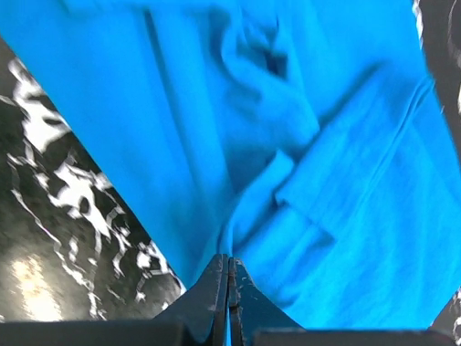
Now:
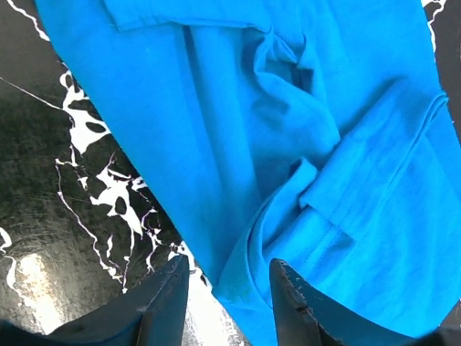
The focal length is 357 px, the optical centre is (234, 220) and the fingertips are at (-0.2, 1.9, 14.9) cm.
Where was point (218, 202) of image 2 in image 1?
[190, 201]
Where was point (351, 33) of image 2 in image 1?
[330, 17]
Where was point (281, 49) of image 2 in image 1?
[252, 34]
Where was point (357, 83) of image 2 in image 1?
[338, 70]
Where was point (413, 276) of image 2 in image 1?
[401, 274]
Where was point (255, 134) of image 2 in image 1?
[228, 127]
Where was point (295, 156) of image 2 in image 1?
[271, 149]
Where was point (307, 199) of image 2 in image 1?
[283, 194]
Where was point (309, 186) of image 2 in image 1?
[285, 181]
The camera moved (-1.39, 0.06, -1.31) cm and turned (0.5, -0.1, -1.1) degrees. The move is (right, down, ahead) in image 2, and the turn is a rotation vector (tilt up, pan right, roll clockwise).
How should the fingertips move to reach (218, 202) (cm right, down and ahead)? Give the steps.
Same point in image 1: (190, 201)
Lens distortion: small
Without the rotation = (190, 201) rotated by (-0.5, 0.1, 1.1) degrees = (191, 203)
Shift in x = 191 - 218 = -27 px
Pixels from centre = 191 - 234 = -43 px
Depth = (focal length * move right - pixels from centre * move ahead) / shift = (357 * (-1.39) - (-43) * (-1.31)) / (-27) = (-496.23 - 56.33) / (-27) = -552.56 / (-27) = 20.5 cm
Right of the camera = (x - centre x) * depth / focal length = (218 - 234) * 20.5 / 357 = -0.9 cm
Down from the camera = (y - centre y) * depth / focal length = (202 - 220) * 20.5 / 357 = -1.0 cm
From the fingertips = (right, down, depth) - fingertips = (-0.9, -1.0, 20.5) - (-0.2, 1.9, 14.9) = (-0.7, -2.9, 5.6) cm
If I closed now, would that point be between the fingertips? no
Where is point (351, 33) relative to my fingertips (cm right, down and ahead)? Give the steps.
Same point in image 1: (330, 17)
Lens distortion: small
Without the rotation = (330, 17) rotated by (-0.5, 0.1, 1.1) degrees = (334, 23)
Shift in x = 334 - 351 = -17 px
Pixels from centre = 334 - 234 = 100 px
Depth = (focal length * move right - pixels from centre * move ahead) / shift = (357 * (-1.39) - 100 * (-1.31)) / (-17) = (-496.23 - (-131)) / (-17) = -365.23 / (-17) = 21.5 cm
Right of the camera ~ 7.2 cm
Down from the camera ~ -11.4 cm
From the fingertips = (right, down, depth) - fingertips = (7.2, -11.4, 21.5) - (-0.2, 1.9, 14.9) = (7.4, -13.3, 6.6) cm
If I closed now, would that point be between the fingertips? no
